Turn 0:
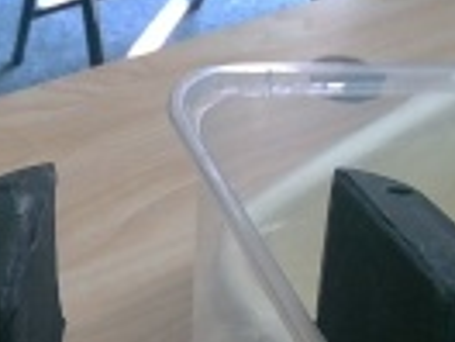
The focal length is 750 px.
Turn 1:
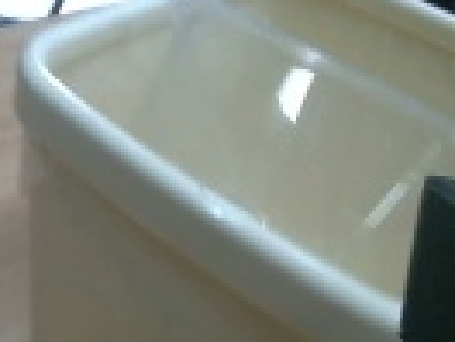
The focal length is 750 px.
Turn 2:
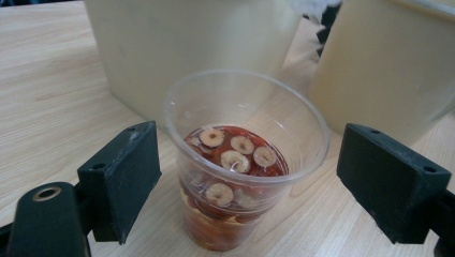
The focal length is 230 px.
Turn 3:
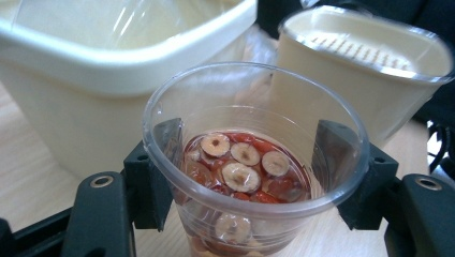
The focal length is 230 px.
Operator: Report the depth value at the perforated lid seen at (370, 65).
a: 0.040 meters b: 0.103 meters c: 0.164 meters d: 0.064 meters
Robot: c
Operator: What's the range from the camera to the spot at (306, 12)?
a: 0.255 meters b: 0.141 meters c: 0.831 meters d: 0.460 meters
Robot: a
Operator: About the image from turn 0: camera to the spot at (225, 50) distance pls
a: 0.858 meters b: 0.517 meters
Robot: b
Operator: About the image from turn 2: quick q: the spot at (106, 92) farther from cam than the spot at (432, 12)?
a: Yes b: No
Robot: a
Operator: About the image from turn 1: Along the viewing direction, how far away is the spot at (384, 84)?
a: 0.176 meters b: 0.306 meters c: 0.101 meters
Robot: b
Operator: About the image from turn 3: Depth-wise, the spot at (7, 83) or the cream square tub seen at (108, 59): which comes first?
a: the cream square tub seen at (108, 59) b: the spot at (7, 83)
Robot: a
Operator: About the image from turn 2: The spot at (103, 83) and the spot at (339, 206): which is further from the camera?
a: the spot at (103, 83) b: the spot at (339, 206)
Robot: a
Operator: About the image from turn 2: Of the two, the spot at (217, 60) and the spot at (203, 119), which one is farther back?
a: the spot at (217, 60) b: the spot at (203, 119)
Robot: a
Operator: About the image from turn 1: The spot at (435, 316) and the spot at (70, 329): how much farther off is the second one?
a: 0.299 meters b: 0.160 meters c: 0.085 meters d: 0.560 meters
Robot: b
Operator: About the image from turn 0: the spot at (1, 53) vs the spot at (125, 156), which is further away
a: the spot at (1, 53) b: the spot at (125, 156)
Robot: a
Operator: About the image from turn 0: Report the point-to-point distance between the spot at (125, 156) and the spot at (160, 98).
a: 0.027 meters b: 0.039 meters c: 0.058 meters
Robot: c
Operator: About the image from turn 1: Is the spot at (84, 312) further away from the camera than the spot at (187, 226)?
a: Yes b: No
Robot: a
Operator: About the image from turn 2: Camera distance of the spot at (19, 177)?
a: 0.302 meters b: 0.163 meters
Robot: b
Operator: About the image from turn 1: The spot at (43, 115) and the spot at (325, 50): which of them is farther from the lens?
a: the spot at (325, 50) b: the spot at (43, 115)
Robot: a
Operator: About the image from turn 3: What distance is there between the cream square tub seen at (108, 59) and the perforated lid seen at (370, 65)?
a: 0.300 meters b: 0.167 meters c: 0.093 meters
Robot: b
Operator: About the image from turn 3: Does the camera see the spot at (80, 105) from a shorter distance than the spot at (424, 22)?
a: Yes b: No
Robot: a
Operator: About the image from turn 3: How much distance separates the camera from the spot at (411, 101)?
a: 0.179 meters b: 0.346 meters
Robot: a
